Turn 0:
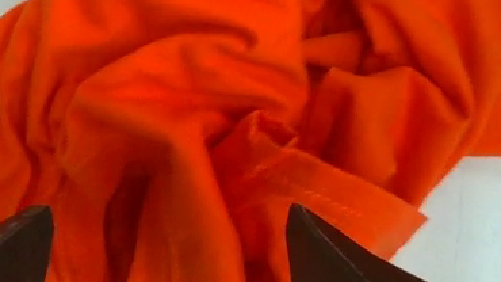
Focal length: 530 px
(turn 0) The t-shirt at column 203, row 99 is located 0.074 metres from the end effector's fingertips.
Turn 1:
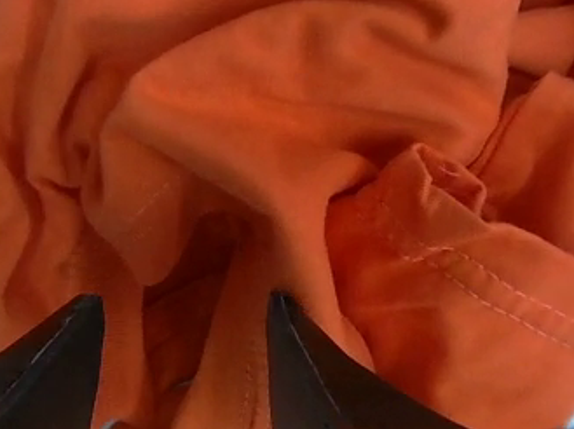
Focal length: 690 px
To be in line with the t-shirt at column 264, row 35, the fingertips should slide 0.017 metres to the right.
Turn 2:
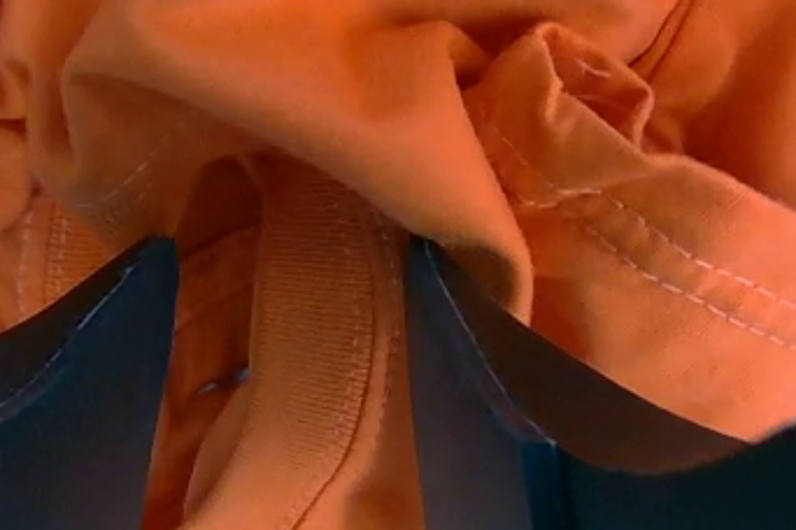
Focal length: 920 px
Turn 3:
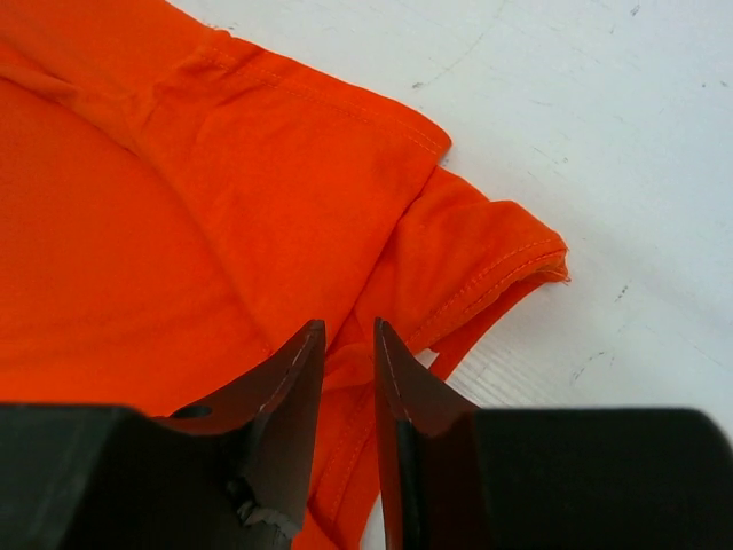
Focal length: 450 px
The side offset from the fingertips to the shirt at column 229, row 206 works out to 0.066 metres to the left.
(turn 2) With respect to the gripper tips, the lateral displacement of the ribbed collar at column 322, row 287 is 0.006 metres to the right.
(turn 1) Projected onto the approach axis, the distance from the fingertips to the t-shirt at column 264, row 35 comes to 0.041 metres.
